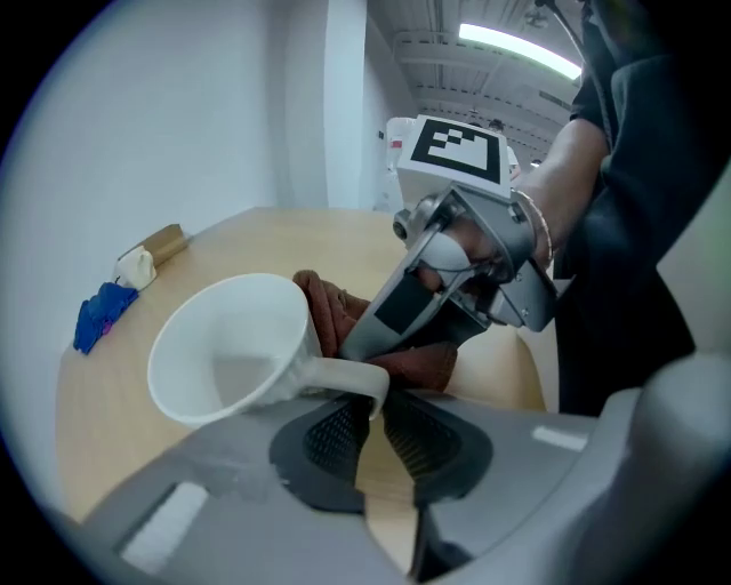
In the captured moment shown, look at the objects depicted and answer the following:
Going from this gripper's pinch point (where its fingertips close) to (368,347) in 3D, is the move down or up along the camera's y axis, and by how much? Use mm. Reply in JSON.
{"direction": "up", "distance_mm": 22}

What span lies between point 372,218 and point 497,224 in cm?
47.5

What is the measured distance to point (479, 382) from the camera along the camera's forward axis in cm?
14.1

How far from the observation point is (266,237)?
15.26 inches

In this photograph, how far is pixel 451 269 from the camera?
0.294 ft

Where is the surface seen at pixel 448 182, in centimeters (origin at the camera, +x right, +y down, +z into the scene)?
(4.3, -6.1, 7.8)

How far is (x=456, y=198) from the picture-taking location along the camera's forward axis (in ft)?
0.255

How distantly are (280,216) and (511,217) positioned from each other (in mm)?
634

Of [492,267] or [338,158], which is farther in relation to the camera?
[338,158]

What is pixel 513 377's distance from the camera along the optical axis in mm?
140

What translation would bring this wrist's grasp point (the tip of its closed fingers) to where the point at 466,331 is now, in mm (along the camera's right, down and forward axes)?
(77, -22, 25)

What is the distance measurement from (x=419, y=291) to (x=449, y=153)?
0.265ft

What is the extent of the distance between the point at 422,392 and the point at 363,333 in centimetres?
5.1

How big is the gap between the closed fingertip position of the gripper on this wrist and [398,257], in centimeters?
24.9

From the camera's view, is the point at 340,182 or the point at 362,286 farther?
the point at 340,182

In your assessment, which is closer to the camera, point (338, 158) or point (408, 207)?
point (408, 207)

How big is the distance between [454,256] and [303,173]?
3.262 feet

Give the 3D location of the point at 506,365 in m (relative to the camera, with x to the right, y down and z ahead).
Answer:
(0.152, 0.077, 0.152)

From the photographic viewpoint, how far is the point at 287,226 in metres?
0.443

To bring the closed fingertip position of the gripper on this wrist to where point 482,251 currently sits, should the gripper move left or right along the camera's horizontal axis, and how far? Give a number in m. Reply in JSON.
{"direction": "right", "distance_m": 0.058}

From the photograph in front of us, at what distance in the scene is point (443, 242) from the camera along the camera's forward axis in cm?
8.8

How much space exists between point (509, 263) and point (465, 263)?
24 mm

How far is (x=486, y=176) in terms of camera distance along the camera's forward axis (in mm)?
71

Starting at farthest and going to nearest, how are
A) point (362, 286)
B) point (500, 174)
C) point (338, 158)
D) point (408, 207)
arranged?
point (338, 158), point (362, 286), point (408, 207), point (500, 174)

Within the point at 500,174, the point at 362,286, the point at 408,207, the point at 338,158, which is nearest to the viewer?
the point at 500,174

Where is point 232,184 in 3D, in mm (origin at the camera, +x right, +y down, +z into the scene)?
(-571, -469, 540)

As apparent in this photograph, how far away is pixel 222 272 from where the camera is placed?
0.269 m
